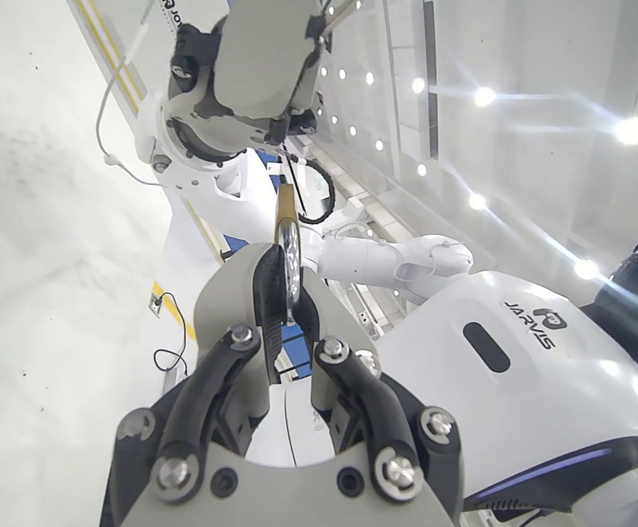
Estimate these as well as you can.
### Checking: how far is the silver shackle near (288, 270) from my camera right now? Report lengths in m.
0.117 meters

### What depth does the camera see the point at (69, 424) at? Report lengths in m.
0.212 meters

### Of the point at (159, 275) and the point at (558, 433), which is a longer way from the camera?
The point at (159, 275)

### Please estimate how far the silver shackle near (288, 270) lies from the point at (159, 275). Report lengths in m.
2.094 meters

